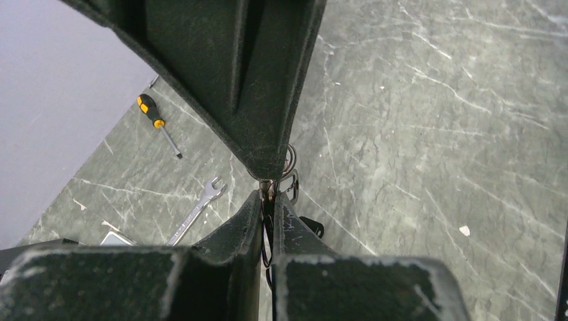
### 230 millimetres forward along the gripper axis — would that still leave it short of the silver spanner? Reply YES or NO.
NO

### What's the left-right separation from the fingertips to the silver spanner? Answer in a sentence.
The lateral offset of the silver spanner from the gripper fingertips is 96 millimetres to the left.

